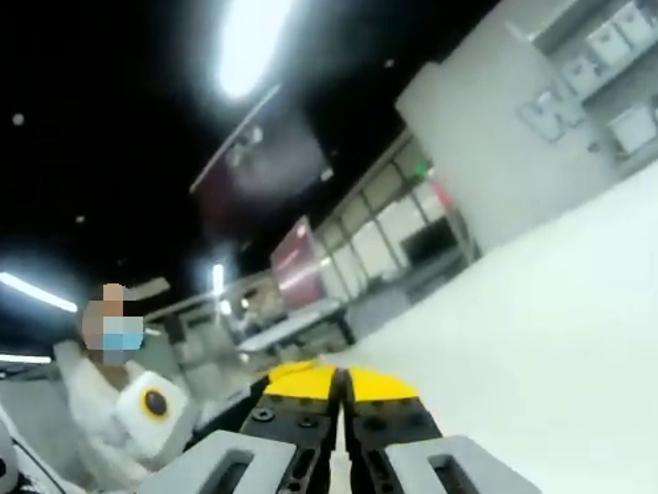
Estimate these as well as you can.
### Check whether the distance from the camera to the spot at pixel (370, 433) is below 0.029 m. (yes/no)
no

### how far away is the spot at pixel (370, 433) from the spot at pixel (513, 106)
around 2.93 m

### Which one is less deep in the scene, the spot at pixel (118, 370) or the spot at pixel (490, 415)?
the spot at pixel (490, 415)

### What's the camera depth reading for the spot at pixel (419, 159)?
around 3.72 m

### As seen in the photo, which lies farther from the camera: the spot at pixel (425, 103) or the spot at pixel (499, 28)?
the spot at pixel (425, 103)

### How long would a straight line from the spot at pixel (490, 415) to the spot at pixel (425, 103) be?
around 3.22 m

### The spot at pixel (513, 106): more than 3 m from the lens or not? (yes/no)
no

